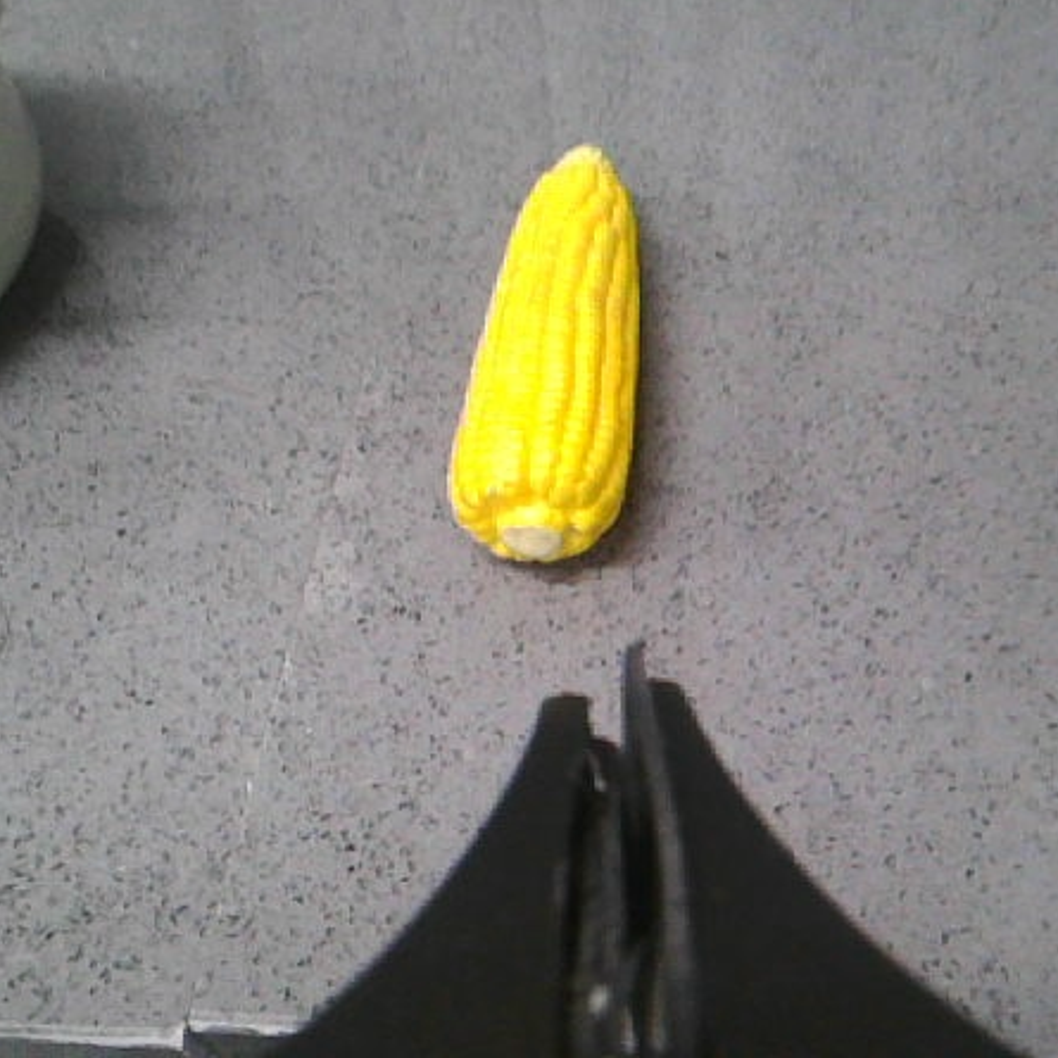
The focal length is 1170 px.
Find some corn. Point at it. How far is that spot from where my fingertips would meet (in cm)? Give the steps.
Where the fingertips would meet: at (624, 781), depth ≈ 11.7 cm
Corn: at (545, 426), depth ≈ 32.2 cm
Forward = object depth - fingertip depth = 32.2 - 11.7 = 20.5 cm
Right of the fingertips ≈ -1.6 cm
Down from the fingertips ≈ -4.1 cm
Total distance = sqrt(forward^2 + right^2 + down^2) = sqrt(20.5^2 + (-1.6)^2 + (-4.1)^2) = 21.0 cm
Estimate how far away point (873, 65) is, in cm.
51.9
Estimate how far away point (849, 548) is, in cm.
34.4
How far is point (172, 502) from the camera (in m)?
0.368
